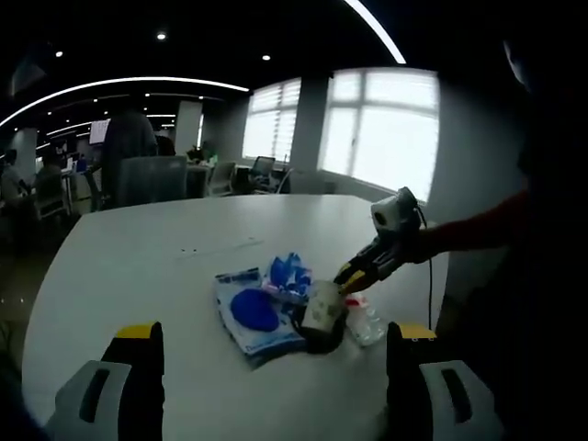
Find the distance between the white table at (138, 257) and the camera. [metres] 0.426 m.
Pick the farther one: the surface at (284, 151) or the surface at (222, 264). The surface at (284, 151).
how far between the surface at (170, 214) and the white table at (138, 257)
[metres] 0.326 m.
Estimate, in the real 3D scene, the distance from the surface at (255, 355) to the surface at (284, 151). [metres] 3.602 m.
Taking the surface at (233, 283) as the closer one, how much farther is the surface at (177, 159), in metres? 0.564 m.
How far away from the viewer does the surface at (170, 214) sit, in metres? 0.709 m.
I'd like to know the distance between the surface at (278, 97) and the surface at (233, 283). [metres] 4.032 m.
